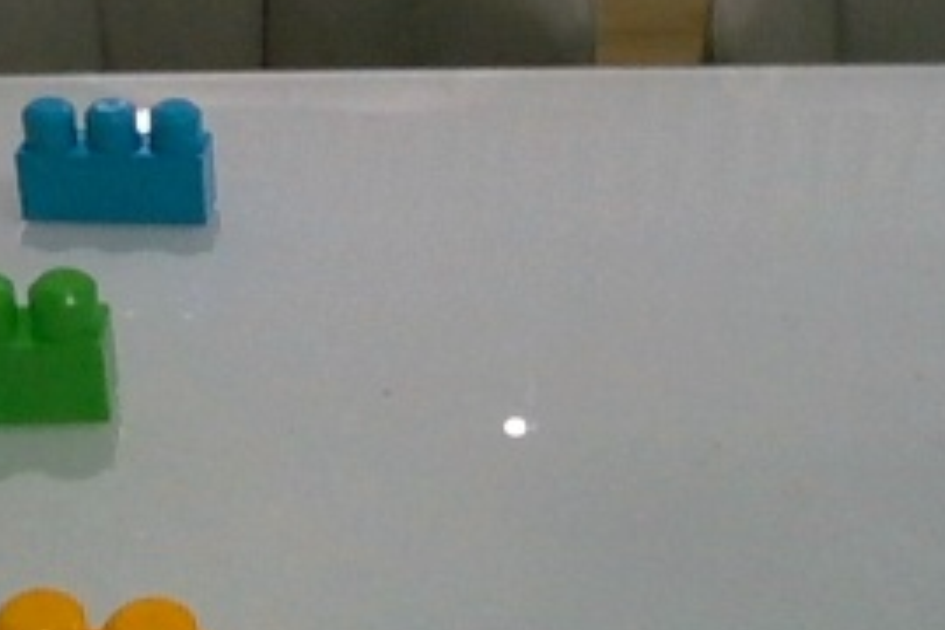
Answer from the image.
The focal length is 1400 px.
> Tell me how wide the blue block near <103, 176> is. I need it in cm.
About 6 centimeters.
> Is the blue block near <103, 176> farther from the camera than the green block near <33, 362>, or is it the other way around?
The blue block, it's more distant.
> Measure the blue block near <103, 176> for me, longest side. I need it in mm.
Estimated 97 millimeters.
